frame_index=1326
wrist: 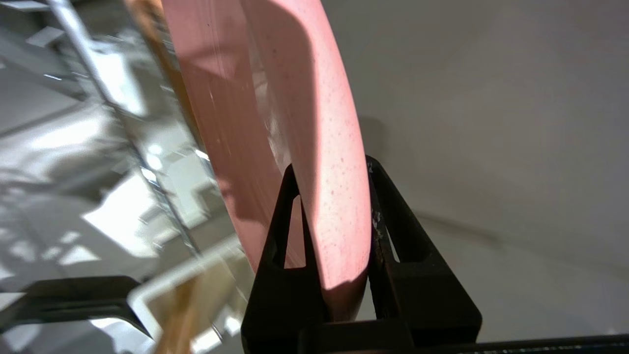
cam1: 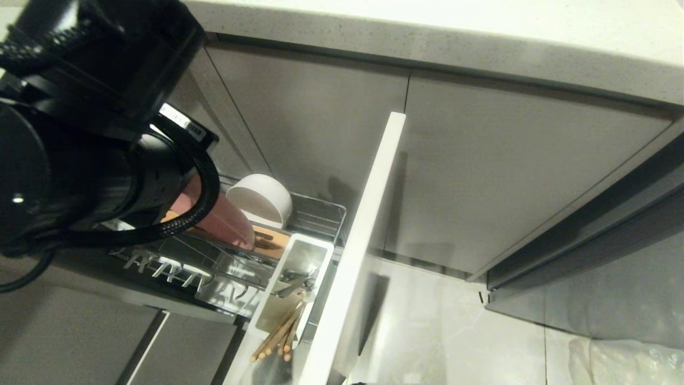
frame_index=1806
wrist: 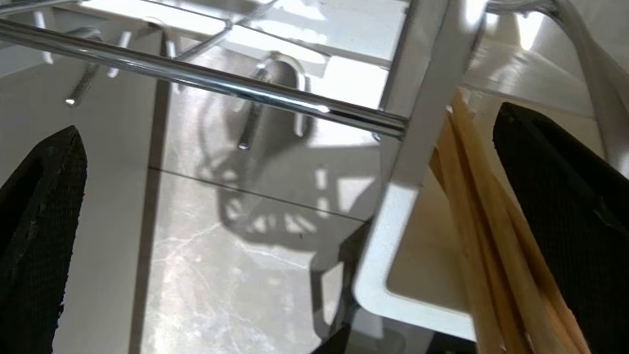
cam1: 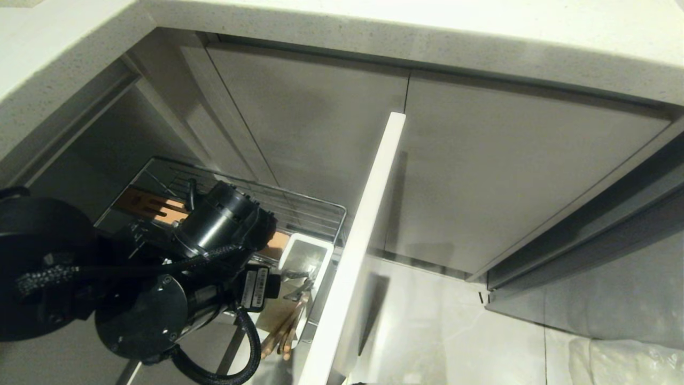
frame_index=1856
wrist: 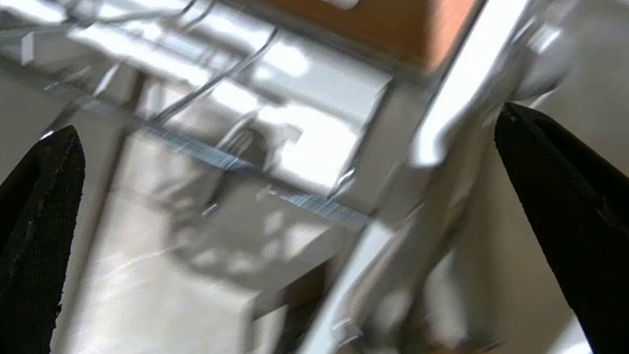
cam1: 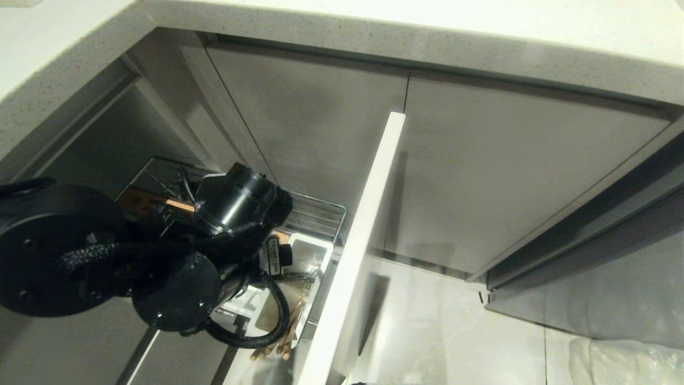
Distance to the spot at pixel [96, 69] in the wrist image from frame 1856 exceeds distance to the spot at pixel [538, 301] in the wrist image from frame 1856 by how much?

0.372 metres

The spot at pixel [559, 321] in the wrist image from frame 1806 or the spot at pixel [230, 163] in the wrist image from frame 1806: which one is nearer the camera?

the spot at pixel [559, 321] in the wrist image from frame 1806

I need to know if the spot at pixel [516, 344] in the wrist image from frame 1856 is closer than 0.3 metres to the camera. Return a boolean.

true

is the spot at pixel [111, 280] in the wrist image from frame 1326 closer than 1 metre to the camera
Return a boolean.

true

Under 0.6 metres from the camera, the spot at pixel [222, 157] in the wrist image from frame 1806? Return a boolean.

false

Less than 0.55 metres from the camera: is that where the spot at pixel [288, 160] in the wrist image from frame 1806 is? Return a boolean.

false

